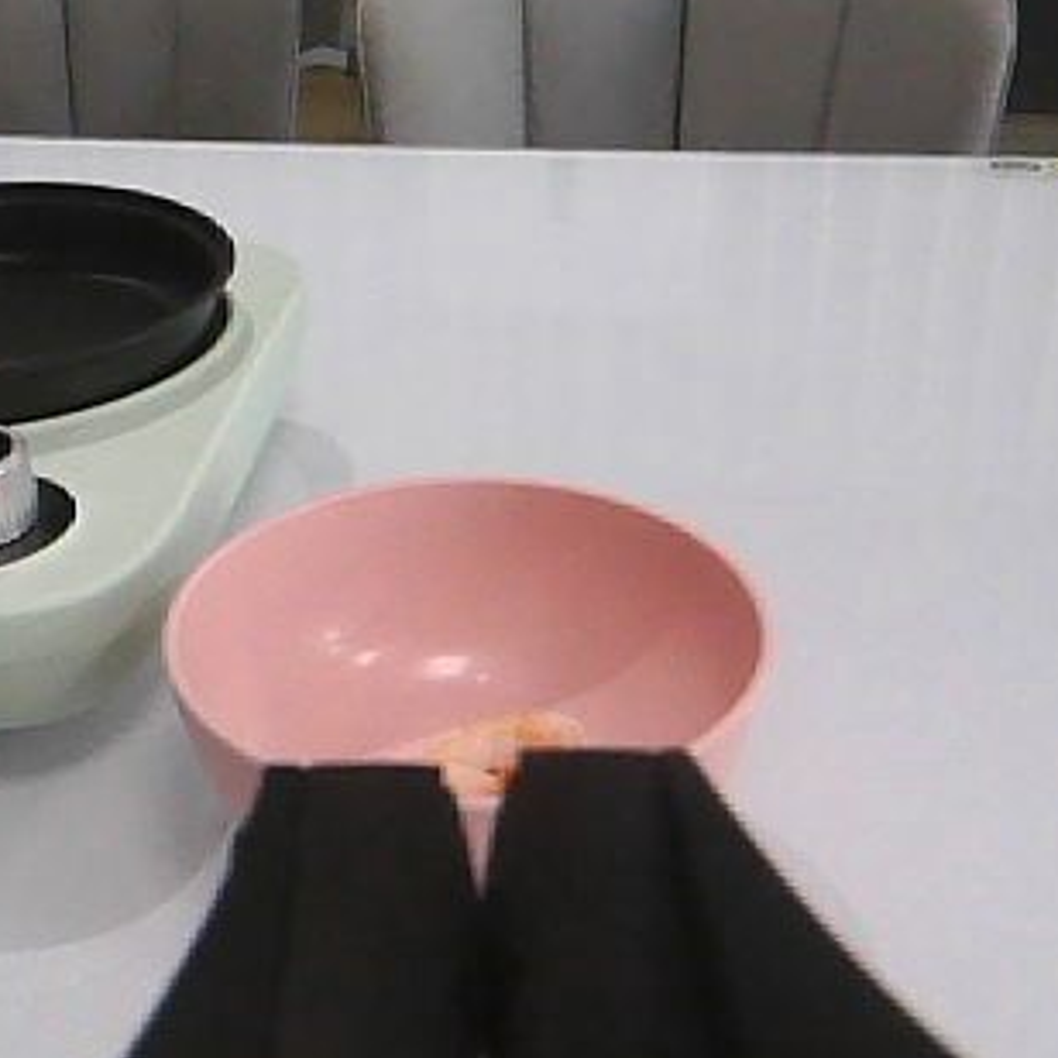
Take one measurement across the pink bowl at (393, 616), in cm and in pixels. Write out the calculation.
True span ≈ 13.1 cm
Edge pixels: (165, 652), (759, 618)
Apparent span = √((759 - 165)² + (652 - 618)²) = 595 px
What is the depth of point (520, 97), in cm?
131.9
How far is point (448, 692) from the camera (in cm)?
41.8
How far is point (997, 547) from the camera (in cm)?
51.7
